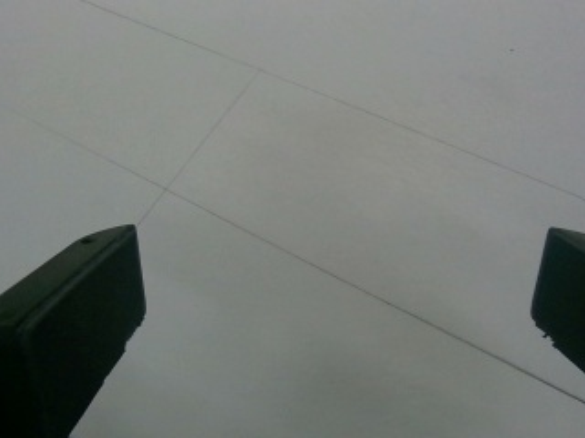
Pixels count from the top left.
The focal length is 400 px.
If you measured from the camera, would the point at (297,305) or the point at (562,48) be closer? the point at (297,305)
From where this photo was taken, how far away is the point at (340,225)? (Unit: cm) 19cm
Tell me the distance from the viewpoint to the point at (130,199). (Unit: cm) 20cm
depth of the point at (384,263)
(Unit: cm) 18cm
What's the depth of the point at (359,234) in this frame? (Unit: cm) 19cm
